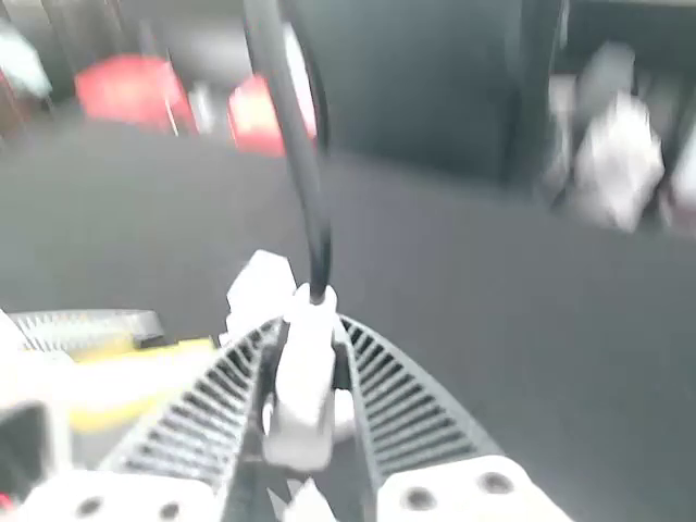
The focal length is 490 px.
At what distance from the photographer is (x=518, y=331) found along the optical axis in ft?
1.077

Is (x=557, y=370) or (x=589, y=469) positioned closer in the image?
(x=589, y=469)

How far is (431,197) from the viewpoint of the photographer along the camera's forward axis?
454 mm

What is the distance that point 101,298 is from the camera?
1.300 ft

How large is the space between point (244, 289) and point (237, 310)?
0.022 metres

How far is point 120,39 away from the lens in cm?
150.1

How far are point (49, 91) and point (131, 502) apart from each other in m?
1.828

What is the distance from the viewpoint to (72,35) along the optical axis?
4.863 ft

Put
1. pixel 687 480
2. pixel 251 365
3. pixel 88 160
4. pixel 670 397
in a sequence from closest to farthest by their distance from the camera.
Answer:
pixel 251 365, pixel 687 480, pixel 670 397, pixel 88 160

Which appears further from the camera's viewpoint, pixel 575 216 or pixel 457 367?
pixel 575 216

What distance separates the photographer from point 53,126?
0.676 metres

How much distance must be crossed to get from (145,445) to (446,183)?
422 mm

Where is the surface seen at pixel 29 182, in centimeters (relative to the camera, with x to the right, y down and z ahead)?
(-35.3, -8.1, 56.1)

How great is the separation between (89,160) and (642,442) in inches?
23.53

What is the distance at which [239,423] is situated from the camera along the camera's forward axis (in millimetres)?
87

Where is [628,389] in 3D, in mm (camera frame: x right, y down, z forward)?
(167, 79, 289)

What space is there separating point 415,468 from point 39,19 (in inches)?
69.98

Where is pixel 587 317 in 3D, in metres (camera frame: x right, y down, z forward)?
(0.164, 0.042, 0.331)

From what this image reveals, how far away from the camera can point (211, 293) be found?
387 millimetres

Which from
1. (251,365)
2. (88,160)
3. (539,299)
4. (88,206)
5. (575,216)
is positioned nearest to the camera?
(251,365)

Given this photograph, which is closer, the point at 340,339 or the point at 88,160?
the point at 340,339

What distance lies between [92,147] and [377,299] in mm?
447

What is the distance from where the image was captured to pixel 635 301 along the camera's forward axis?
336 millimetres
